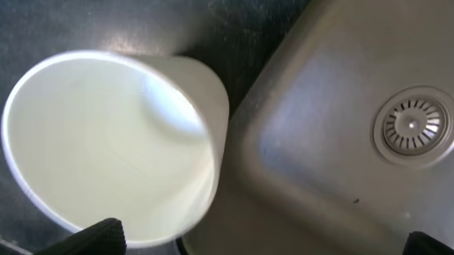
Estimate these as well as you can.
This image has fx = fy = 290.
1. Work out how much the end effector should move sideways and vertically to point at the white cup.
Left 6.9 centimeters and up 2.4 centimeters.
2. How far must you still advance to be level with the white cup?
Approx. 5.0 centimeters.
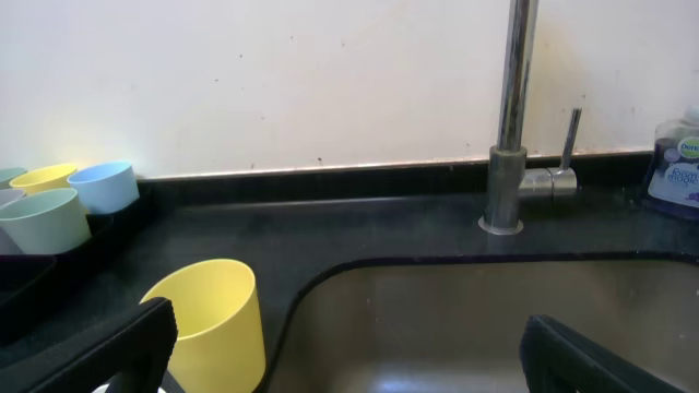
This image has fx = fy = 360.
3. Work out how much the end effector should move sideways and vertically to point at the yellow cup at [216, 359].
Left 8.2 centimeters and down 11.3 centimeters.
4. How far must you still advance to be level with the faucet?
Approx. 27.0 centimeters.
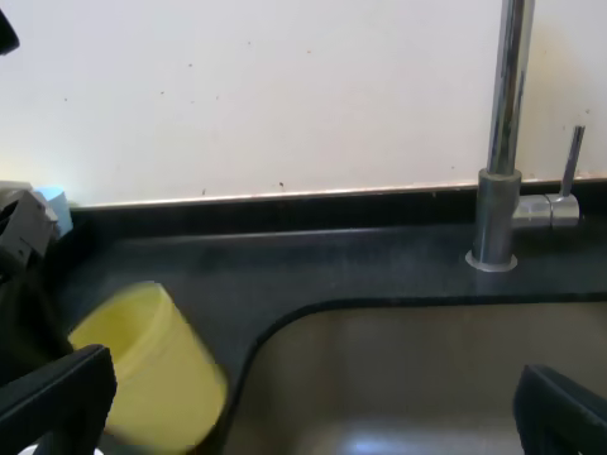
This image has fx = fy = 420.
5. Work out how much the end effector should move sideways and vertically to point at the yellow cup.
Left 7.6 centimeters and down 9.5 centimeters.
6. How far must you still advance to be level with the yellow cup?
Approx. 8.1 centimeters.
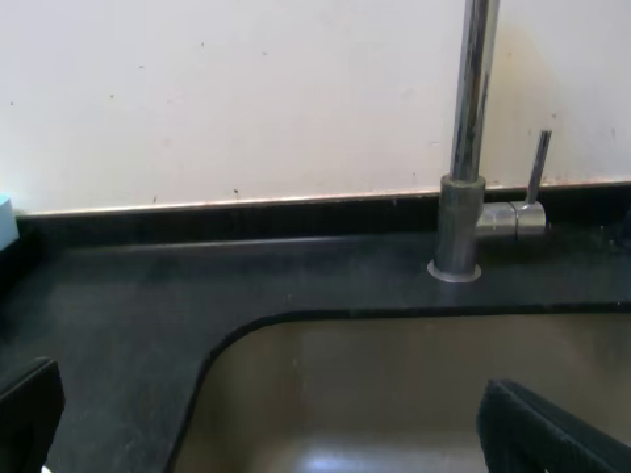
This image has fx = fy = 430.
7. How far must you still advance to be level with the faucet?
Approx. 27.0 centimeters.
